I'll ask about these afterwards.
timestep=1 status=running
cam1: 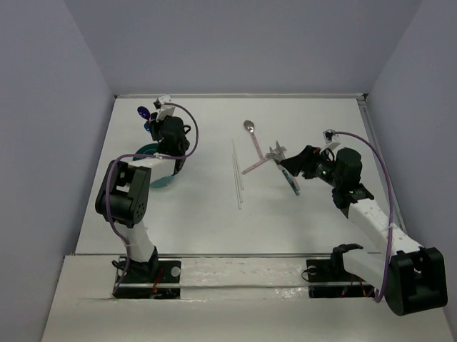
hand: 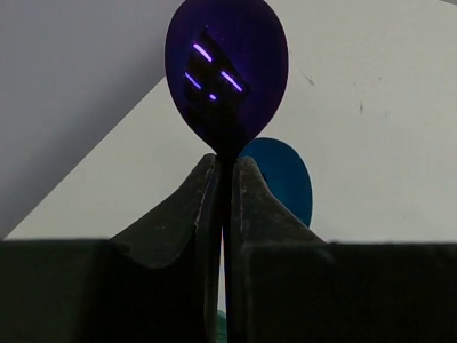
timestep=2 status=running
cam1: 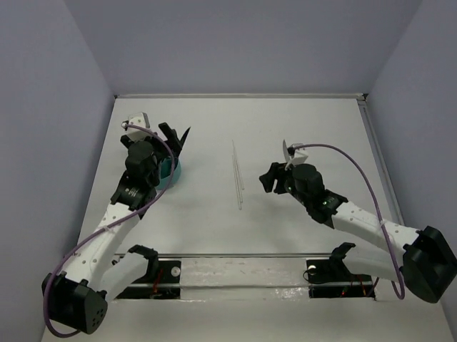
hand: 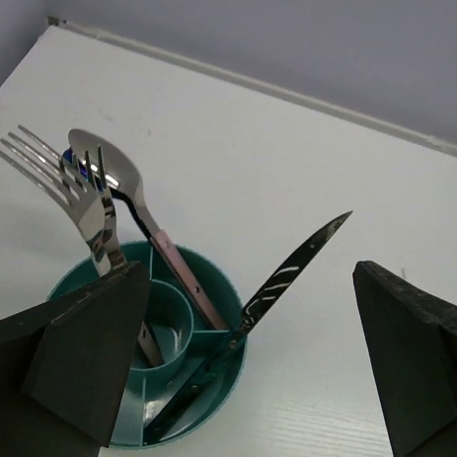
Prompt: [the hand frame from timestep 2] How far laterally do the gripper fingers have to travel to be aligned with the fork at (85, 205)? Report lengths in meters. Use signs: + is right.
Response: -0.098

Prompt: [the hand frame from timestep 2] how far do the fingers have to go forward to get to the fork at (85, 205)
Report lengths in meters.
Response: 0.068

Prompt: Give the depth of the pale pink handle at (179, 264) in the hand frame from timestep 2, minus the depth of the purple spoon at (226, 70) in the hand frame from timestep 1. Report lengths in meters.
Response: 0.178

